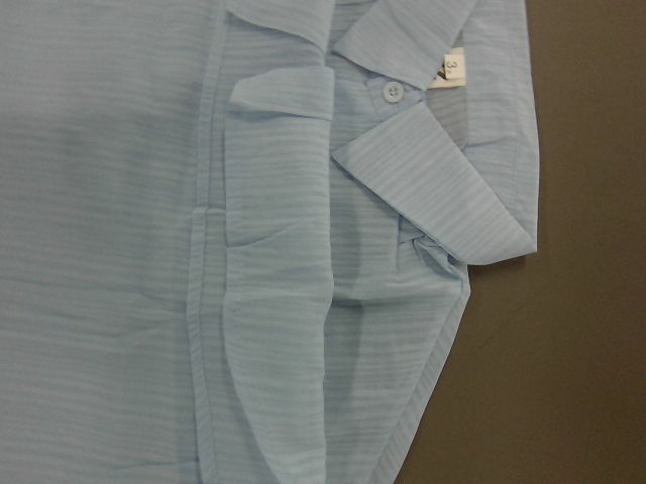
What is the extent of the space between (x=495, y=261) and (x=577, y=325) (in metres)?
0.059

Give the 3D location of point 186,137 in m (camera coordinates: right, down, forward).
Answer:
(-0.080, -0.060, 0.270)

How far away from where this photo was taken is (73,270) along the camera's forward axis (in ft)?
0.838

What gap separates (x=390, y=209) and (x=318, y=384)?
104mm

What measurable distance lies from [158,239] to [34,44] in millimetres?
143

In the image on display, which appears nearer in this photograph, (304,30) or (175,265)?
(175,265)

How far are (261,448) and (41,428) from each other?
117 mm

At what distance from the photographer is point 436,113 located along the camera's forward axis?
0.275 m

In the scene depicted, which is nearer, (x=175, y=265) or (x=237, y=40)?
(x=175, y=265)

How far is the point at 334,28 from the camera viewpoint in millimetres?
282

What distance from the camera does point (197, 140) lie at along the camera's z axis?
270 millimetres

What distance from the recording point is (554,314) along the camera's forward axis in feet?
0.853

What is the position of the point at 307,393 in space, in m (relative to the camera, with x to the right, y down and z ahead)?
(-0.009, 0.079, 0.241)

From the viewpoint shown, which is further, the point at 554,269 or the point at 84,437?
the point at 554,269

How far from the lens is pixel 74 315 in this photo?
0.827ft

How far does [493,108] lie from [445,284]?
0.109m

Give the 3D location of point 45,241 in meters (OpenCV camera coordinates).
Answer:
(-0.154, 0.001, 0.257)

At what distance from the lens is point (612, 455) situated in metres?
0.249

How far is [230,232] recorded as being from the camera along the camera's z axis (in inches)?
10.13

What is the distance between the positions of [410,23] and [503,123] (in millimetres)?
83

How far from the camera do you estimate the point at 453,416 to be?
0.251 meters
